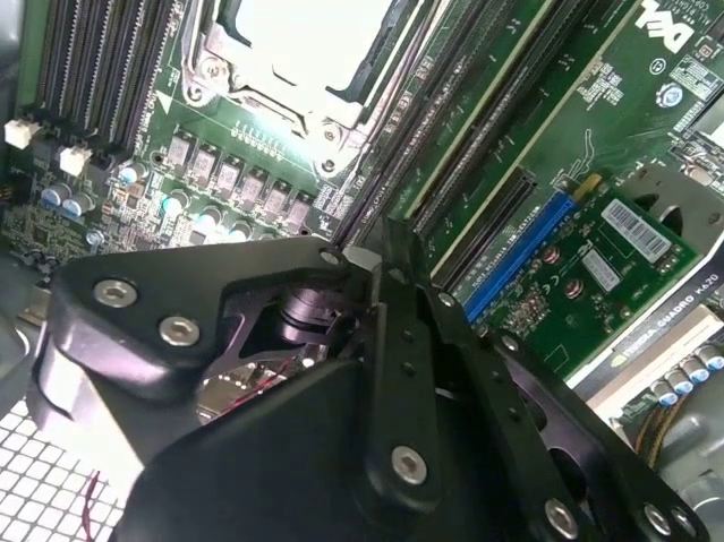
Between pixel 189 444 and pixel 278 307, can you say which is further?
pixel 278 307

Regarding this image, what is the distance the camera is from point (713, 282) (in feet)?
0.378

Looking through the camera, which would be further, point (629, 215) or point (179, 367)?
point (629, 215)

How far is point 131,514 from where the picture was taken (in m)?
0.050

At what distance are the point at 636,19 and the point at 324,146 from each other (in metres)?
0.112

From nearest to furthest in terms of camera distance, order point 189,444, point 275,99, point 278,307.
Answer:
point 189,444 < point 278,307 < point 275,99

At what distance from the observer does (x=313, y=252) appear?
11.3cm

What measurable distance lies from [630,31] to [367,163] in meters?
0.099

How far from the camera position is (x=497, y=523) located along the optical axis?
0.221 feet

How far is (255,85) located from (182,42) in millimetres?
29

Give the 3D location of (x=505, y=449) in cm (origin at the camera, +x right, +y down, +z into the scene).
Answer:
(2.4, 3.0, 7.5)

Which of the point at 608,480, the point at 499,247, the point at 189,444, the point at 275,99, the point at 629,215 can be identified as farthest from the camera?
the point at 499,247

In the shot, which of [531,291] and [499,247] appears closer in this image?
[531,291]

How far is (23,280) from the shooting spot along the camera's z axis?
0.203 m

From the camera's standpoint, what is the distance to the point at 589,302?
0.449 feet

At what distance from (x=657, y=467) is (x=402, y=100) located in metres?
0.214

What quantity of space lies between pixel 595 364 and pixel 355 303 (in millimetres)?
74

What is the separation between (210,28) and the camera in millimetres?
150

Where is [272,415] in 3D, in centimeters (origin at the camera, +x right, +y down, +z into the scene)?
(-1.4, 2.2, 6.9)

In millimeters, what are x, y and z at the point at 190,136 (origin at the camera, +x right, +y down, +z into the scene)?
(-66, -52, 173)

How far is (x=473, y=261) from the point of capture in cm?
19.3

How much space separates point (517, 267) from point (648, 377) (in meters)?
0.084

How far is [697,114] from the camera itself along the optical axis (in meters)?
0.158
